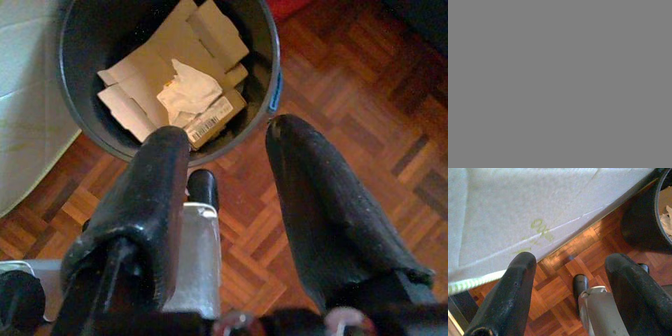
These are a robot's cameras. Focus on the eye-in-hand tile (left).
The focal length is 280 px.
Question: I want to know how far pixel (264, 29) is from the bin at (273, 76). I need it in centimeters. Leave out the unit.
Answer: 7.2

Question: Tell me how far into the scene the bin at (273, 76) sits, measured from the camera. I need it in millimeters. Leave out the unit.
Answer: 353

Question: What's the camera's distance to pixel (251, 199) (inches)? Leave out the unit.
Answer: 26.3

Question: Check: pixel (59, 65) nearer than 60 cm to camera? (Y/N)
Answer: Y.

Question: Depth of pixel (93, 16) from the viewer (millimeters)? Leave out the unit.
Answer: 411

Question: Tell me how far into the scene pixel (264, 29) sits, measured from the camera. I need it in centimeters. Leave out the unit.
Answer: 37.2

